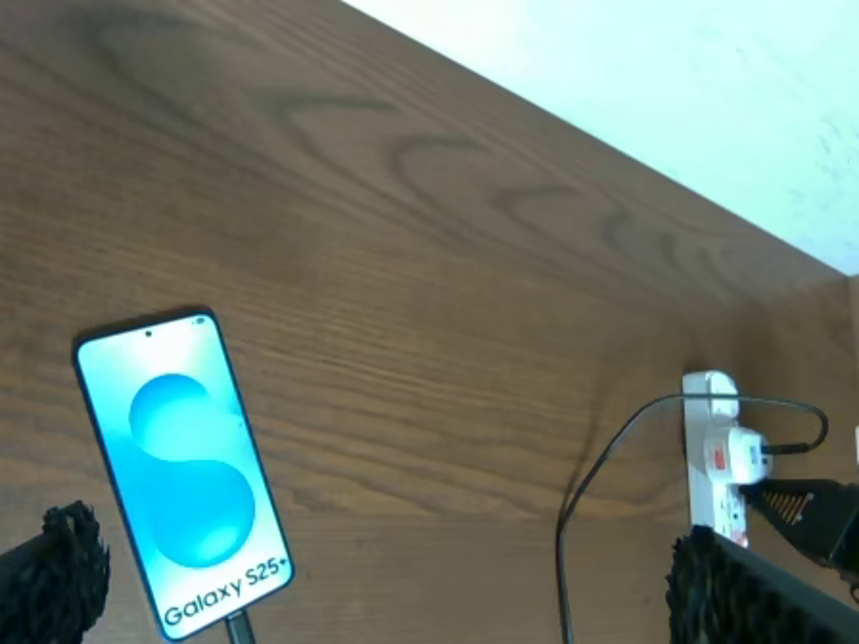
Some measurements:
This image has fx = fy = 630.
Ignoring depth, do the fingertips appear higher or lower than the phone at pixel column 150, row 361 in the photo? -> In the photo, the fingertips appear lower than the phone at pixel column 150, row 361.
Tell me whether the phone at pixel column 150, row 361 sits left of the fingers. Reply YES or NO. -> YES
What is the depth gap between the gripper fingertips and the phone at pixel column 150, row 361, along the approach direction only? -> 8.3 inches ahead.
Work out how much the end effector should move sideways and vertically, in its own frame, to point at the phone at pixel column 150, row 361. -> Move 4.8 inches left and 2.9 inches down.
